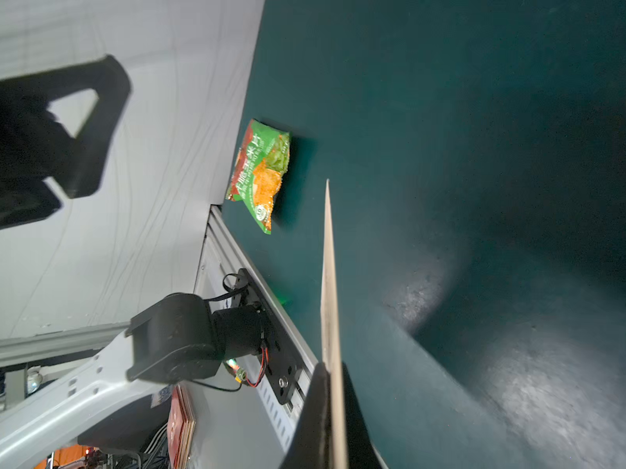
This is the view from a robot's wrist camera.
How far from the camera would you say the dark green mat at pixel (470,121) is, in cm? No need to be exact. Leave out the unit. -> 18
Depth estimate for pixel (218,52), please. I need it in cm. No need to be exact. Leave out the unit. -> 46
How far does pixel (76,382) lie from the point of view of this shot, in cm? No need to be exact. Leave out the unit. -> 27
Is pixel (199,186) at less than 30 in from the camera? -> Yes.
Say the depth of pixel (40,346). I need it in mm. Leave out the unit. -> 530
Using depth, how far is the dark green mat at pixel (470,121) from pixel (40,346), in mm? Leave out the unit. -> 777
